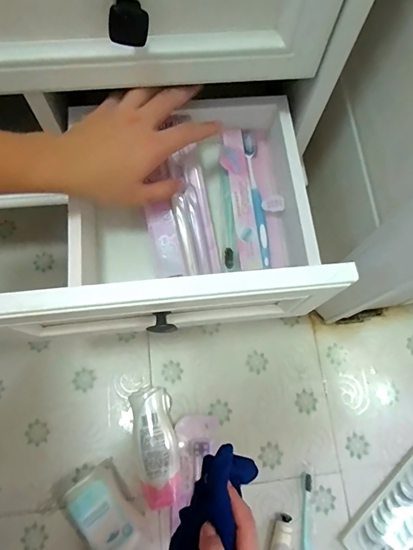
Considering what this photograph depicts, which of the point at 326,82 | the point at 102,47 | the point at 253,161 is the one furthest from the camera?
the point at 253,161

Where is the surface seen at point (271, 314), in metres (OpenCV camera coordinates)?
(0.074, 0.046, 0.416)

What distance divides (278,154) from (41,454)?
1.885 feet

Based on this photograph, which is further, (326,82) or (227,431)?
(227,431)

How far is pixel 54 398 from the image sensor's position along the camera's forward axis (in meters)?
0.60

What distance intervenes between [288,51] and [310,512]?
625 millimetres

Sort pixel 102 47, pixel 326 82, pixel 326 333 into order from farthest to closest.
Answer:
pixel 326 333 → pixel 326 82 → pixel 102 47

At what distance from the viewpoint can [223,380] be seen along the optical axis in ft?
2.06

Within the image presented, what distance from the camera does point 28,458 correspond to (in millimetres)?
574

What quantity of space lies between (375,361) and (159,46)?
0.59m

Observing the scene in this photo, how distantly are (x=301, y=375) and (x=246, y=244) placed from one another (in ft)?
1.08

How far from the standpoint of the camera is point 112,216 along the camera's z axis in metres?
0.46

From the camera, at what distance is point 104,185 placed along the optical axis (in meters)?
0.33

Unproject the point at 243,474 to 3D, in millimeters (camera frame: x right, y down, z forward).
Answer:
(43, 231, 421)

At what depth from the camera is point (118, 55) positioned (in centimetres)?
32.1

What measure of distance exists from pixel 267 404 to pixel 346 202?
34.8 centimetres

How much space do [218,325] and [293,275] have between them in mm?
353

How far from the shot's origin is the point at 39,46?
30.7cm

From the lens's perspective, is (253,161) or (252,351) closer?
(253,161)

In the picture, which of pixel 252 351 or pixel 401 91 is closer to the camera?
pixel 401 91

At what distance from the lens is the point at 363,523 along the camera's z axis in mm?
560

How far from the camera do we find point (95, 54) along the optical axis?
0.32 meters

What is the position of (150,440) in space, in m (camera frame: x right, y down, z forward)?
(-0.087, 0.255, 0.560)
